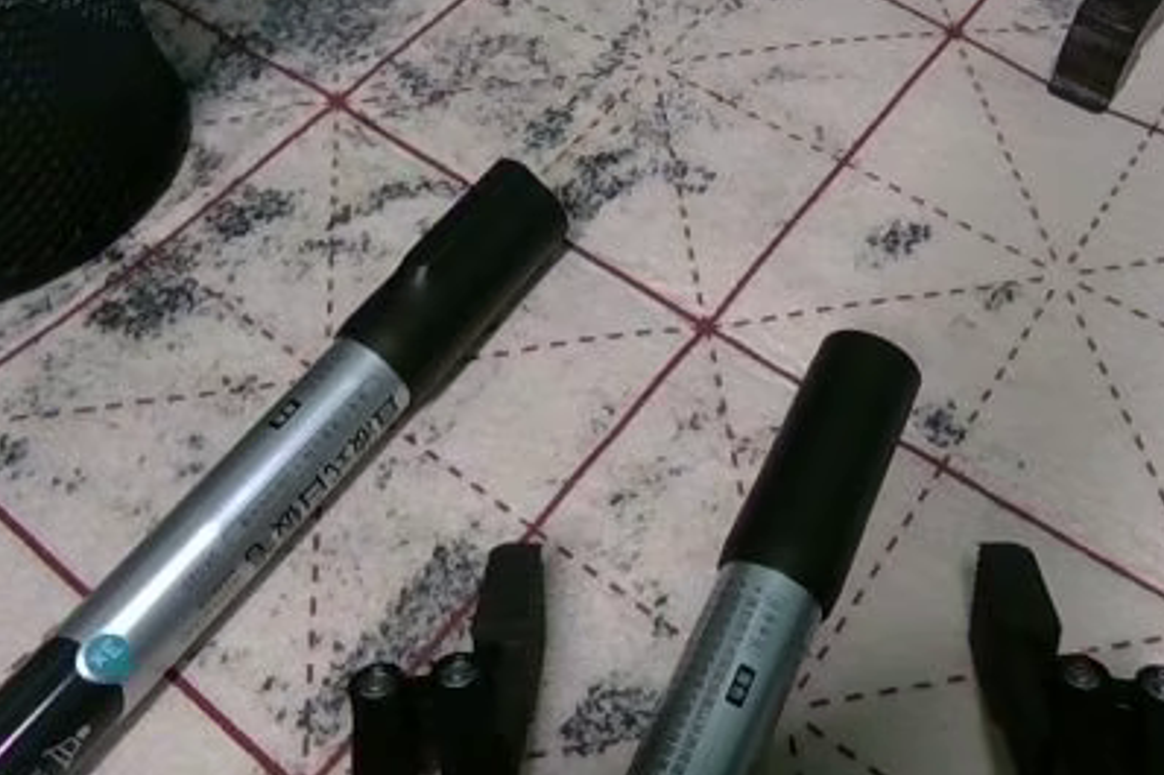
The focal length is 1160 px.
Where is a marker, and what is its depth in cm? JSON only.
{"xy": [7, 767], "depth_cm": 15.6}
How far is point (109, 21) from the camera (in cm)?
21.8
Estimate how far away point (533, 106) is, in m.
0.255
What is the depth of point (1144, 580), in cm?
18.7
